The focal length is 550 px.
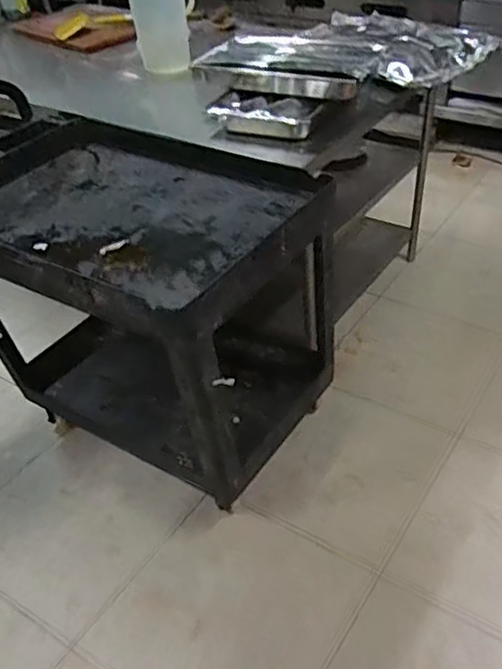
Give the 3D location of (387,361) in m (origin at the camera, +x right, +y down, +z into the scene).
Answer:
(0.506, 0.105, 2.006)

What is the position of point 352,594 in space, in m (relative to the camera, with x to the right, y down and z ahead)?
(0.270, 0.691, 1.348)

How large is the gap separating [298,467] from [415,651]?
651 millimetres

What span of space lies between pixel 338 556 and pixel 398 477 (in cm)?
38.3

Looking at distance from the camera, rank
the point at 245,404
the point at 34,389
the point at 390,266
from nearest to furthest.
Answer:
the point at 245,404 → the point at 34,389 → the point at 390,266

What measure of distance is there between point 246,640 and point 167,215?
1.122 metres

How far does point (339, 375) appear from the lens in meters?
1.966

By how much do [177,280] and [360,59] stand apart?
0.966 meters

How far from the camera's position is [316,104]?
5.499ft

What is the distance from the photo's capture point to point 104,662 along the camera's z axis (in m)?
1.314

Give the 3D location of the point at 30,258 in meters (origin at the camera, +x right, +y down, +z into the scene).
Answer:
(-0.524, -0.167, 1.446)

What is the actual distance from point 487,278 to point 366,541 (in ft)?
4.814

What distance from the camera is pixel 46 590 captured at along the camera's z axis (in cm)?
149.8

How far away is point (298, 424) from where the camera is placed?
1814 millimetres

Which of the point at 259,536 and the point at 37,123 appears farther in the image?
the point at 37,123

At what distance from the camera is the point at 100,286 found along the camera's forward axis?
4.282ft

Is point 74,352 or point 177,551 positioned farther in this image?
point 74,352

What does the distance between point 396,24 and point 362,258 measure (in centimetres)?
82.5

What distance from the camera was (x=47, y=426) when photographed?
77.31 inches

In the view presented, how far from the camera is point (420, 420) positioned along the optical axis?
6.084 feet

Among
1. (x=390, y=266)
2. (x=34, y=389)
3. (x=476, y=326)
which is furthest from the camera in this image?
(x=390, y=266)

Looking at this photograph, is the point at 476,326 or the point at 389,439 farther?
the point at 476,326

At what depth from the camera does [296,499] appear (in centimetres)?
160.8
